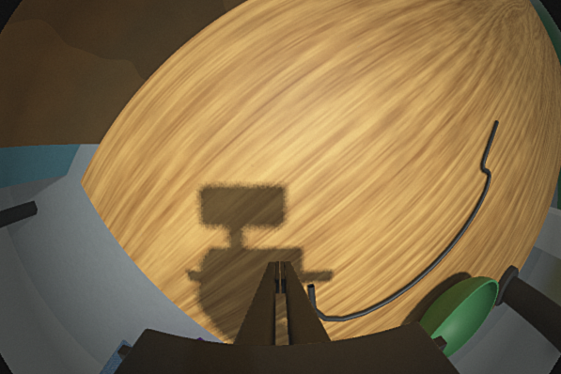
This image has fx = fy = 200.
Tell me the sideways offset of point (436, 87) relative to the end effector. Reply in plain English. About 15.6cm right.
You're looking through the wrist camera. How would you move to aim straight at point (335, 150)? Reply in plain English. I'd say 4.3cm right and 8.0cm up.
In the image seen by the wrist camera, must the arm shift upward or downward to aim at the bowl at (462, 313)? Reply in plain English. Nudge it down.
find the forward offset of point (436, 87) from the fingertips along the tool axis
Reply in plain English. Around 2.7cm to go.
